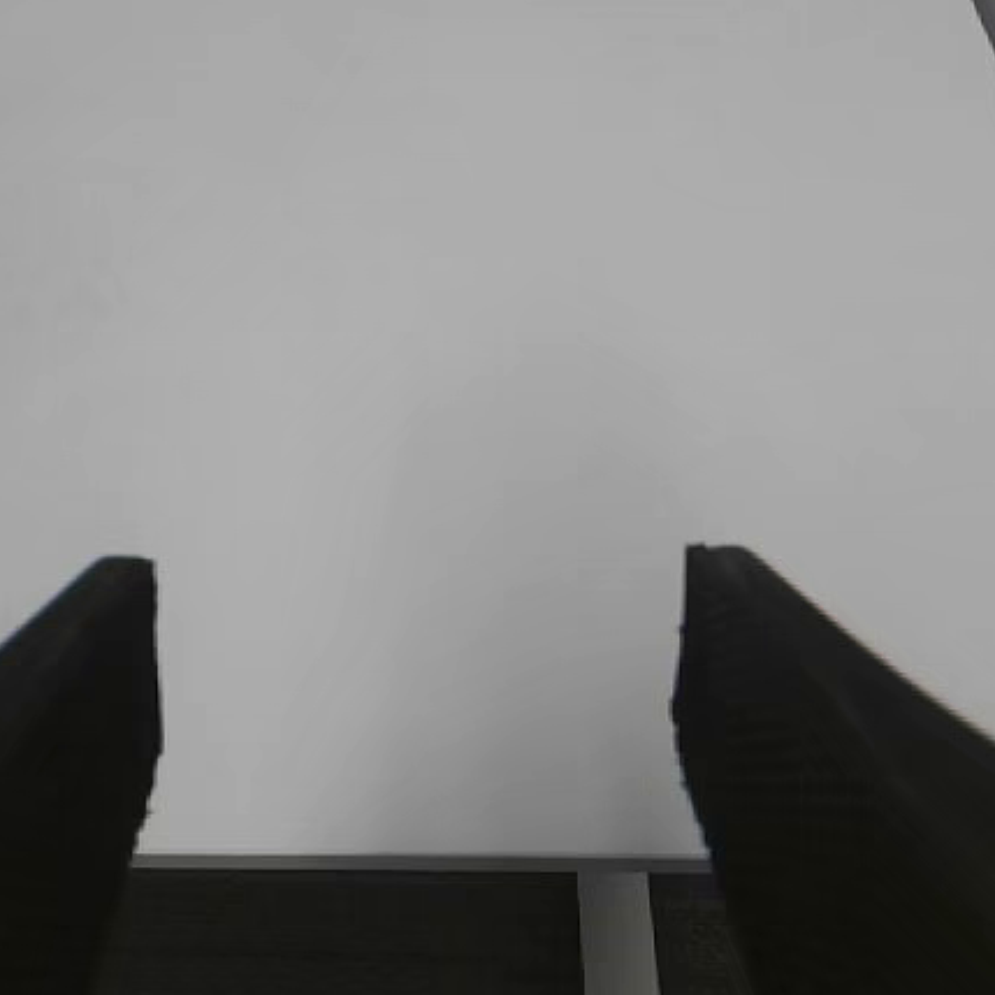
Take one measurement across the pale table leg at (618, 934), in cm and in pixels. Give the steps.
Real size: about 6.3 cm
Edges: (580, 936), (651, 933)
Size in pixels = sqrt((651 - 580)^2 + (936 - 933)^2) = 71 px
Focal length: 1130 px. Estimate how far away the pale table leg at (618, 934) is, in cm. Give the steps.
Distance = focal length * real size / size in pixels = 1130 * 6.3 / 71 = 100.3 cm
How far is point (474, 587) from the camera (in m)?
0.383
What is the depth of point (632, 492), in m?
0.405
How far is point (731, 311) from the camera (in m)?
0.452
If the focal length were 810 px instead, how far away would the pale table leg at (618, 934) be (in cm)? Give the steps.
Distance = focal length * real size / size in pixels = 810 * 6.3 / 71 = 71.9 cm
